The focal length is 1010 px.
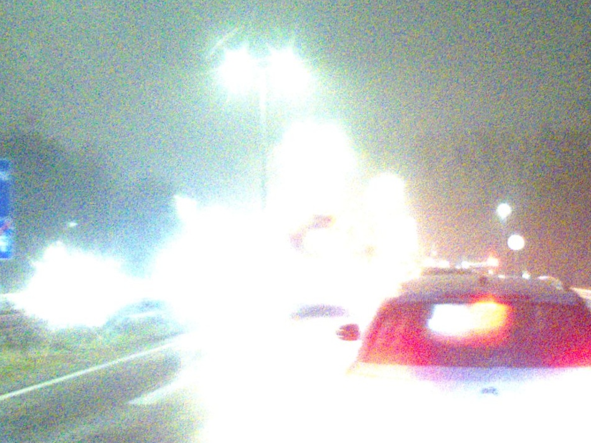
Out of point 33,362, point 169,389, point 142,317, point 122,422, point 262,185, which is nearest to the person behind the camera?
point 122,422

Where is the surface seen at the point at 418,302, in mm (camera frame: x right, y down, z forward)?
(665, 415, 5403)

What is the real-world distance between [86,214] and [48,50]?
2.52 metres

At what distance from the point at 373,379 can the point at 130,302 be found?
1796 centimetres

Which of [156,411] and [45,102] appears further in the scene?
[45,102]

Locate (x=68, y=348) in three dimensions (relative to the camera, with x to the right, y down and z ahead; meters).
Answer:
(-4.03, 2.17, 18.46)

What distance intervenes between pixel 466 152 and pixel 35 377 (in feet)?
34.3

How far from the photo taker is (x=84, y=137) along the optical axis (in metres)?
16.7

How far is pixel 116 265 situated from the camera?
229 feet

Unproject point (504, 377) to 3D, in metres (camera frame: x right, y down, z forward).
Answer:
(1.05, 0.75, 4.96)

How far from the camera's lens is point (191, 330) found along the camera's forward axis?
2446 cm

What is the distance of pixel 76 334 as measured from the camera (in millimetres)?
19306

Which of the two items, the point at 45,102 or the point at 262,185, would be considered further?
the point at 262,185

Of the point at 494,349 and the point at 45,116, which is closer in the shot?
the point at 494,349

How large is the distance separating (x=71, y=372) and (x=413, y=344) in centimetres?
1069

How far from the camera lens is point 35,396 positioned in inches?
480

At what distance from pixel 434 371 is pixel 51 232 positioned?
12.5 metres

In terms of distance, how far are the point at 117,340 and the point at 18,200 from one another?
4922 mm

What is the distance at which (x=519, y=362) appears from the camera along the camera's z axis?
5.03 meters

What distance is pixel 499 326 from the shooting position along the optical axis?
5066mm

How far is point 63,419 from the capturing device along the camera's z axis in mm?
10355

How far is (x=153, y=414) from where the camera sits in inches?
410

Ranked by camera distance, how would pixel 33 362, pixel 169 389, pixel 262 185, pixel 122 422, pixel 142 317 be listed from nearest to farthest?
pixel 122 422
pixel 169 389
pixel 33 362
pixel 142 317
pixel 262 185
